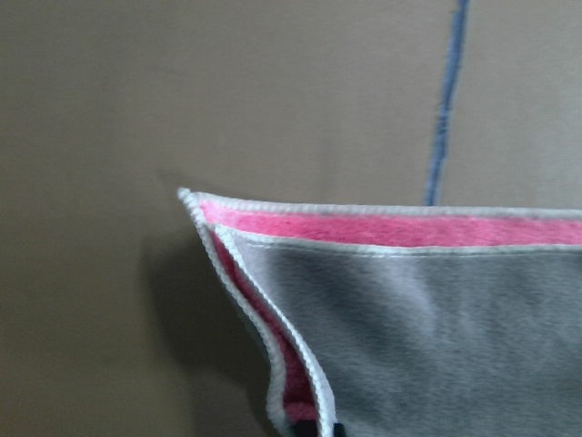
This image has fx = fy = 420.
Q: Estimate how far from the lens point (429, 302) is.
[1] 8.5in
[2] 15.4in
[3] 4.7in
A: [1] 8.5in
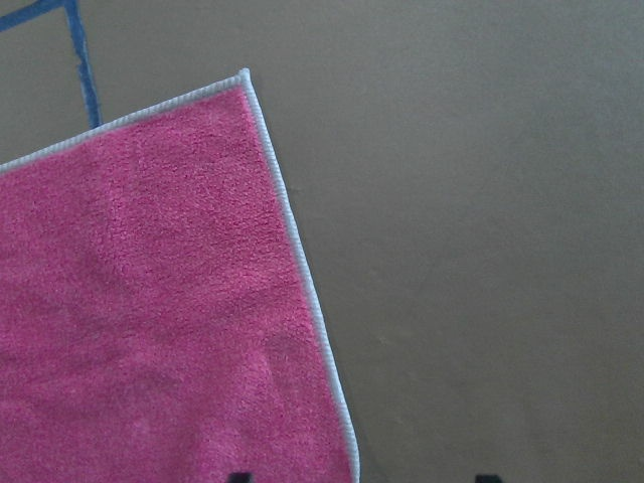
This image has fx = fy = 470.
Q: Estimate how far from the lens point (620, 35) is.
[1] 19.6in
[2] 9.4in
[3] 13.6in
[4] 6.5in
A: [2] 9.4in
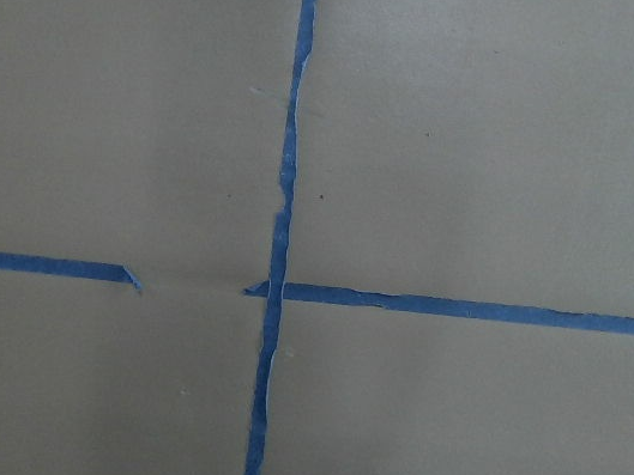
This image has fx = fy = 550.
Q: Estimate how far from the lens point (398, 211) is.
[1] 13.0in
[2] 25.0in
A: [1] 13.0in
